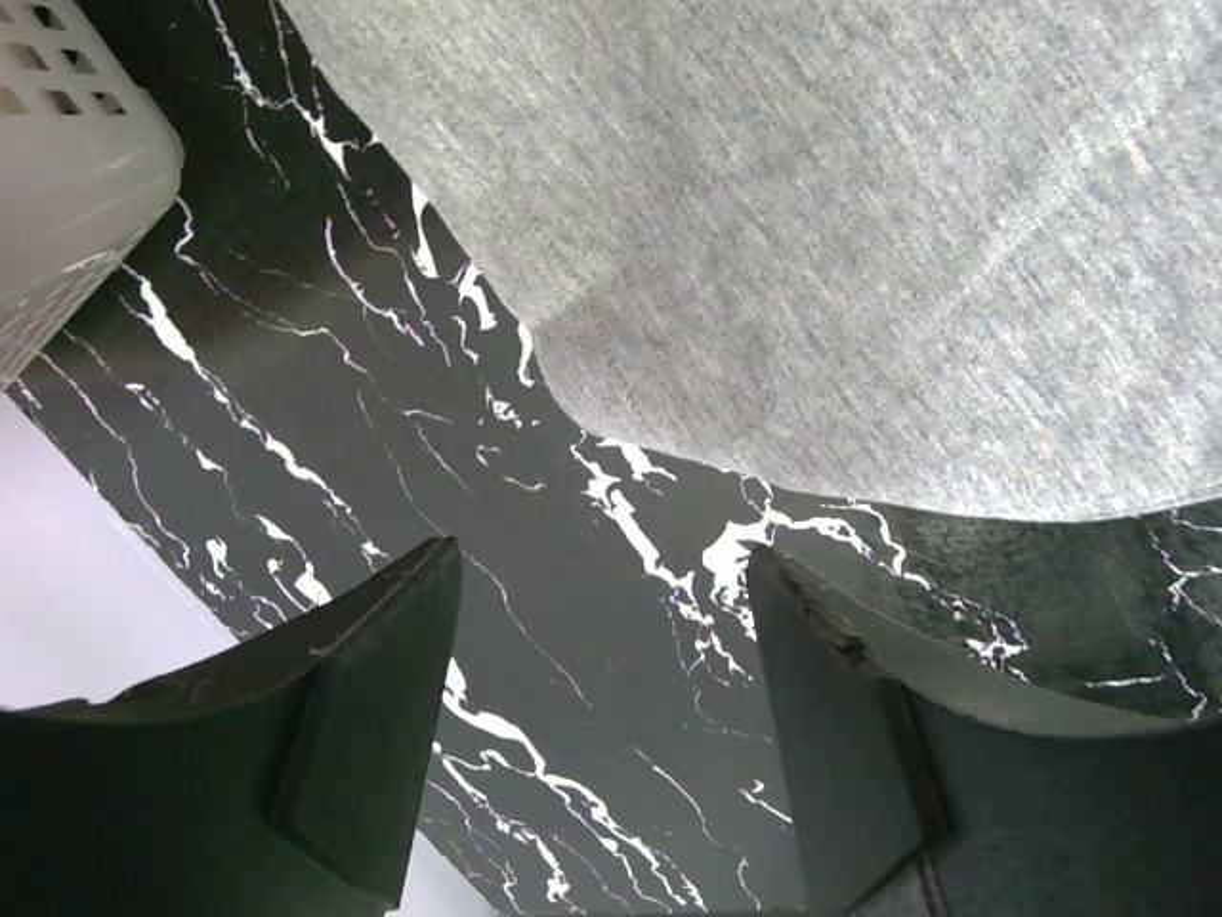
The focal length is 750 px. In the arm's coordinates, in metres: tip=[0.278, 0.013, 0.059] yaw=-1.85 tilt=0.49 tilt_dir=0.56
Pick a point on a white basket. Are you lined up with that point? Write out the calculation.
White basket: at (90, 153)
Where the gripper would land: (680, 445)
Gap right in the picture ~ -0.132 m
Gap up in the picture ~ 0.066 m
Picture right, in the arm's axes = (cos(yaw), sin(yaw)) = (cos(-1.85), sin(-1.85)) = (-0.276, -0.961)
Picture up, in the arm's axes = (-sin(yaw), cos(yaw)) = (0.961, -0.276)
Move = gap right * picture right + gap up * picture up = -0.132 * (-0.276, -0.961) + 0.066 * (0.961, -0.276) = (0.100, 0.109) m
Target = tip + move = (0.278, 0.013) + (0.100, 0.109) = (0.378, 0.122) m
Distance to move = sqrt(0.100**2 + 0.109**2) = 0.148 m
Lined up (within 0.02 m)? 0.148 >= 0.02, so no
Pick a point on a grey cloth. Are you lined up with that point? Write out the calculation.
Grey cloth: at (881, 249)
Where the gripper would land: (680, 445)
Gap right in the picture ~ 0.040 m
Gap up in the picture ~ 0.054 m
Picture right, in the arm's axes = (cos(yaw), sin(yaw)) = (cos(-1.85), sin(-1.85)) = (-0.276, -0.961)
Picture up, in the arm's axes = (-sin(yaw), cos(yaw)) = (0.961, -0.276)
Move = gap right * picture right + gap up * picture up = 0.040 * (-0.276, -0.961) + 0.054 * (0.961, -0.276) = (0.041, -0.053) m
Target = tip + move = (0.278, 0.013) + (0.041, -0.053) = (0.319, -0.040) m
Distance to move = sqrt(0.041**2 + (-0.053)**2) = 0.067 m
Lined up (within 0.02 m)? 0.067 >= 0.02, so no
